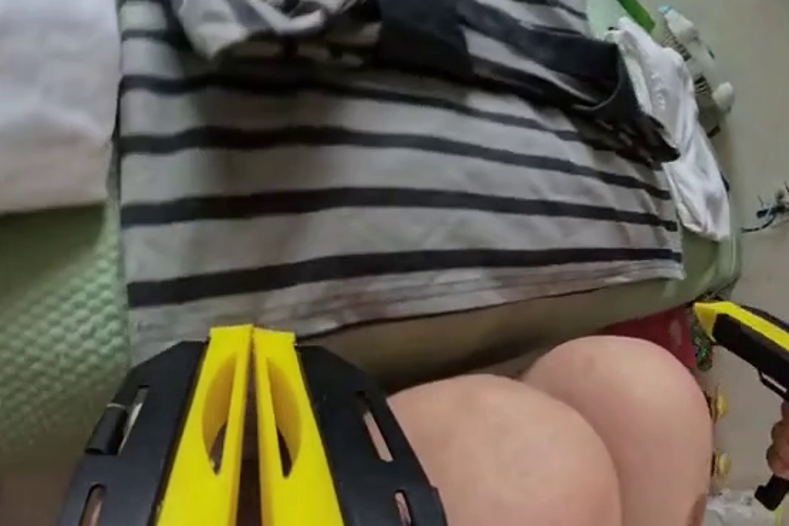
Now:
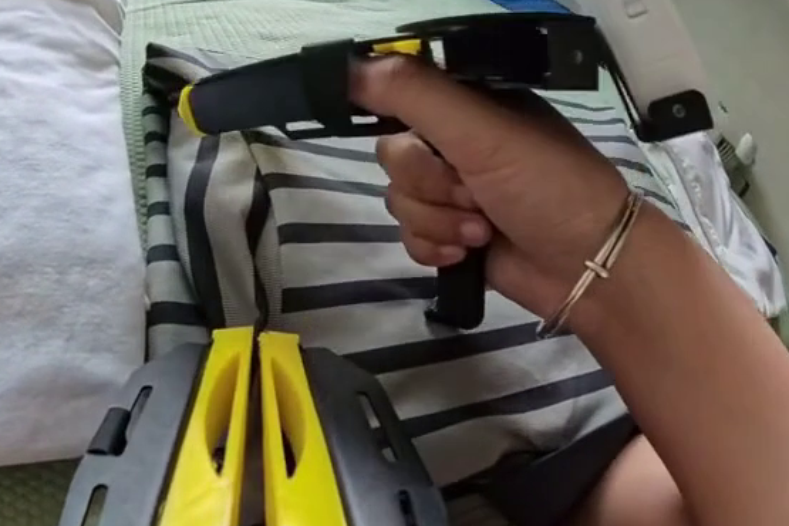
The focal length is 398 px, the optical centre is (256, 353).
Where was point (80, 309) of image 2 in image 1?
[58, 67]
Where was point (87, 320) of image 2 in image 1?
[65, 77]
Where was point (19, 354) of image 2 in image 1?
out of view
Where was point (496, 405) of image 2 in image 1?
[439, 194]
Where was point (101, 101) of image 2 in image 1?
out of view
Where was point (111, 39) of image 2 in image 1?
out of view
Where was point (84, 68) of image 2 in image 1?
out of view
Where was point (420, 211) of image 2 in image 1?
moved
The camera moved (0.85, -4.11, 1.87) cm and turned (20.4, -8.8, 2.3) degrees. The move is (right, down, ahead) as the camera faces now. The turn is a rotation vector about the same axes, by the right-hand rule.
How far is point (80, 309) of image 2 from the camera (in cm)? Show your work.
In image 1: (58, 67)
Lens distortion: too large to triangulate
Depth ~ 14.3 cm
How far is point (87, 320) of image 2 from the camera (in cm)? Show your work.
In image 1: (65, 77)
Lens distortion: too large to triangulate
Depth ~ 14.4 cm
